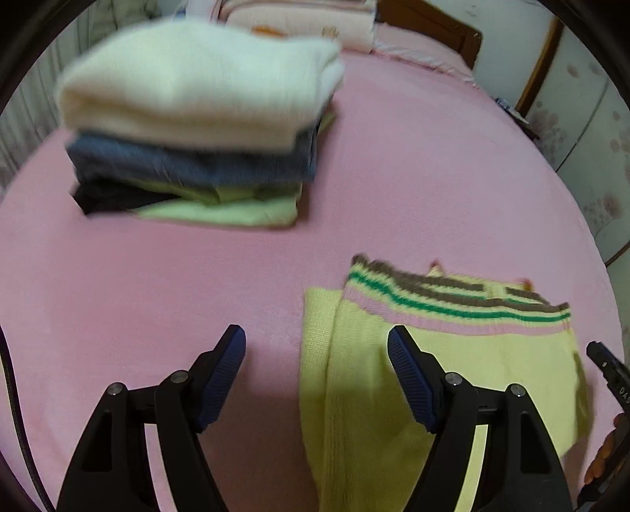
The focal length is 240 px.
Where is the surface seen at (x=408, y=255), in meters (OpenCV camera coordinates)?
(0.084, -0.010, 0.199)

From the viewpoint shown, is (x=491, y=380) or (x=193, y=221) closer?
(x=491, y=380)

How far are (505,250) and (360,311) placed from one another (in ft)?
0.717

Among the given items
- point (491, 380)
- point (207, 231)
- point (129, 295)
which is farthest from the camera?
point (207, 231)

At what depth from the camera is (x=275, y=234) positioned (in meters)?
0.199

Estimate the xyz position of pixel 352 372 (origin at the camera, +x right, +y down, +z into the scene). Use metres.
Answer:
(0.023, 0.060, 0.128)

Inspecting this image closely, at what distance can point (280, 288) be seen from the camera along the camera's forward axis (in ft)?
0.566

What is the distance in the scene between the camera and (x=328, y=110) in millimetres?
321

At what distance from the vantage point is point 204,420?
6.1 centimetres

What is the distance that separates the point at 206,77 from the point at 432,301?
230mm

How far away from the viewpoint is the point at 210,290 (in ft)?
0.542

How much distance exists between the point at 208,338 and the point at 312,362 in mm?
71

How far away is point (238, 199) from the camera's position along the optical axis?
197mm

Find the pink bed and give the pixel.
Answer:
[393,177]

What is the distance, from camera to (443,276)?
183mm

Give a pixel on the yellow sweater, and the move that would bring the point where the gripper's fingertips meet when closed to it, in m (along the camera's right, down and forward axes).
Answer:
(452,362), offset (0.096, 0.030, 0.005)

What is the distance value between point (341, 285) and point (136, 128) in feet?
0.693

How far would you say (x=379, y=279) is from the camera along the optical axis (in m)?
0.172

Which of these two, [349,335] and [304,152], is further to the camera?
[304,152]
